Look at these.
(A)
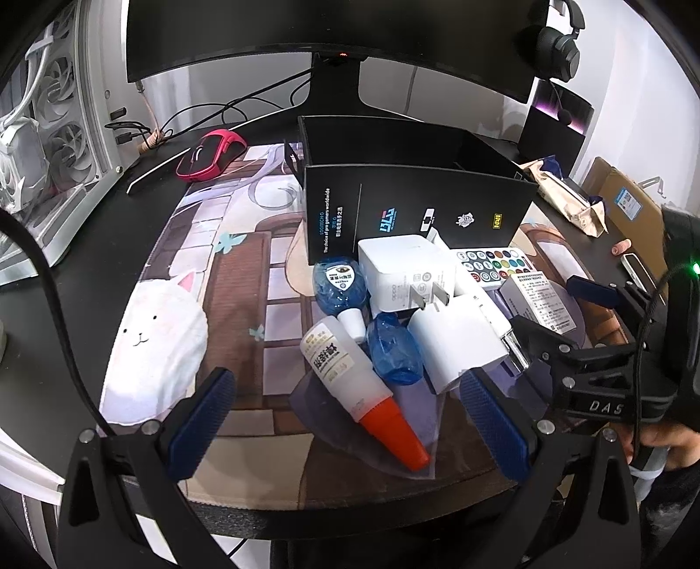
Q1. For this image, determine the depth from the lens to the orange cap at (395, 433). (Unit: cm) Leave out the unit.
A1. 10.2

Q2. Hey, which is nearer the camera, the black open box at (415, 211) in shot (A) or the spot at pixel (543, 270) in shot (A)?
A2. black open box at (415, 211) in shot (A)

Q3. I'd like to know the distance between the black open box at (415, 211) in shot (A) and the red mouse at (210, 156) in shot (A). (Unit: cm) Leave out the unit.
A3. 23.2

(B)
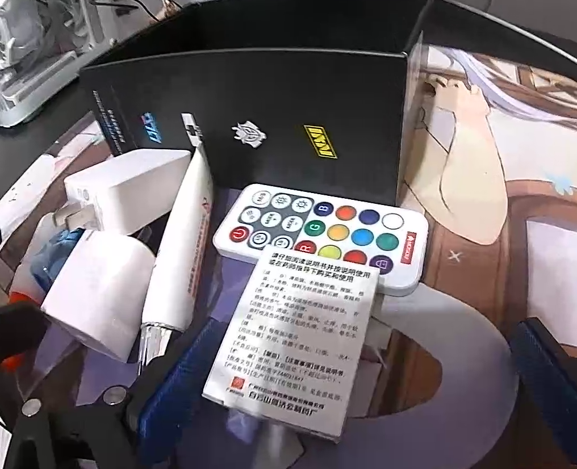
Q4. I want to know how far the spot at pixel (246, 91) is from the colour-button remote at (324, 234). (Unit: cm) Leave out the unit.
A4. 6.5

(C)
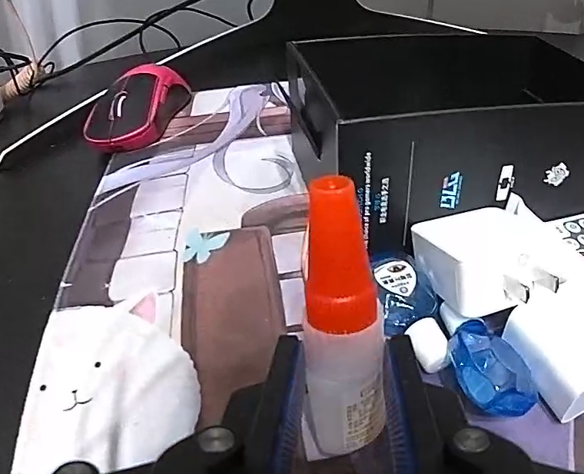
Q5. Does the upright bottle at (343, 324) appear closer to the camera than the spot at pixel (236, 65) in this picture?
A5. Yep

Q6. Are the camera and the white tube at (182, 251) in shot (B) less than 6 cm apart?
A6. Nope

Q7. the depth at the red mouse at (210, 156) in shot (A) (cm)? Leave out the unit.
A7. 24.2

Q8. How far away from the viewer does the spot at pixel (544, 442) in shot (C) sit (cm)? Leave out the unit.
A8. 13.4

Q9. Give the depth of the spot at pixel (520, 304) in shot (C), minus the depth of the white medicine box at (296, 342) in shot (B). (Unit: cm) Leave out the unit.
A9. 4.6

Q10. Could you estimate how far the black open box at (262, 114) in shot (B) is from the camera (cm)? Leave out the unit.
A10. 13.5

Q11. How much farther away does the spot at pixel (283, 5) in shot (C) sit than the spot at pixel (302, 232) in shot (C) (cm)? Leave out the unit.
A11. 25.1

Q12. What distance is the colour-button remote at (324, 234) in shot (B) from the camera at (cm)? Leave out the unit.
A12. 14.0

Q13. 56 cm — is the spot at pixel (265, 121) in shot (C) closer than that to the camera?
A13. Yep

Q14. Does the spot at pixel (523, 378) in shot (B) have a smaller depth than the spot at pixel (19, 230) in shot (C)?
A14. Yep

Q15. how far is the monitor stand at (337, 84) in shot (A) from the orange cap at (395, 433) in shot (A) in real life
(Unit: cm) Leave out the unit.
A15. 50.2

